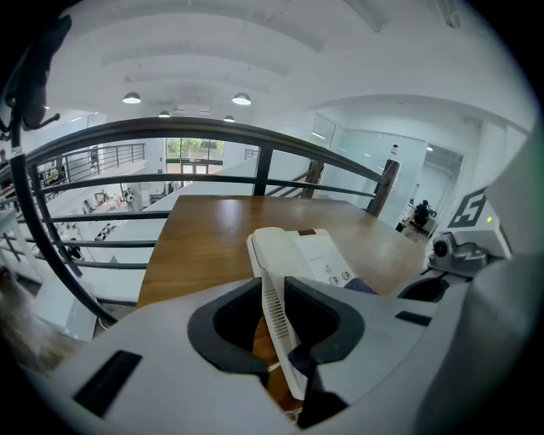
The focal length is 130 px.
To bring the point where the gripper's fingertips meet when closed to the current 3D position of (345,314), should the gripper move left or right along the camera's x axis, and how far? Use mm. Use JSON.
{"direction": "right", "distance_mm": 30}

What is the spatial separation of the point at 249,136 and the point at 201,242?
17.45 inches

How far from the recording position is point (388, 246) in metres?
0.399

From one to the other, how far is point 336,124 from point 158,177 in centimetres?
582.9

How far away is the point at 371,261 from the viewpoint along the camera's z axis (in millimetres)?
309

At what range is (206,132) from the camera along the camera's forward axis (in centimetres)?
39.6

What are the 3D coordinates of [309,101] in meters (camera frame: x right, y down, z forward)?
(1.234, -3.894, 3.354)

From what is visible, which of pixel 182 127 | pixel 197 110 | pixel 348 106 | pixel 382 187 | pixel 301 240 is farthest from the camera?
pixel 197 110

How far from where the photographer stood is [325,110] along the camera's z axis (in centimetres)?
347.3

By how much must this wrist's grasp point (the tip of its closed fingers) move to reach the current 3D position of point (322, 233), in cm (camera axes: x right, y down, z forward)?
(8.9, -2.2, 13.2)

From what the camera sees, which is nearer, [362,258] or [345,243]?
[362,258]

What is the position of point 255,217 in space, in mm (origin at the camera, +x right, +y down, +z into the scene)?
(-57, -1, 411)

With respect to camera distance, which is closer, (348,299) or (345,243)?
(348,299)

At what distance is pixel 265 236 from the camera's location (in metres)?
0.165

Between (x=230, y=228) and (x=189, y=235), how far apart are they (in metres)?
0.104

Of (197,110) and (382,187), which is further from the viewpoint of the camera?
(197,110)

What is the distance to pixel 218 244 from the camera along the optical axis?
275mm

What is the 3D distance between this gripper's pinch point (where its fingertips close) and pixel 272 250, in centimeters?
4.3

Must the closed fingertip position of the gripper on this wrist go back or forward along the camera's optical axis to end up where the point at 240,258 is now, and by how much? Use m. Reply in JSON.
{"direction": "forward", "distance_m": 0.144}

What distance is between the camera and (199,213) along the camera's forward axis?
360mm

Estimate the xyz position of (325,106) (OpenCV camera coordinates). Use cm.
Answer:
(172.7, -362.0, 324.2)

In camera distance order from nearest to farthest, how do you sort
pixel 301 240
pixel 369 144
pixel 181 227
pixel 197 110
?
pixel 301 240
pixel 181 227
pixel 369 144
pixel 197 110

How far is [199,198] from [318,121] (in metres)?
5.218

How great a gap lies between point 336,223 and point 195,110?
22.865 feet

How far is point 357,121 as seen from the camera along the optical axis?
346.3 centimetres

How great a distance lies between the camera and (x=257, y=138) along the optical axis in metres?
0.490

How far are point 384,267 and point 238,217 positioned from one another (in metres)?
0.468
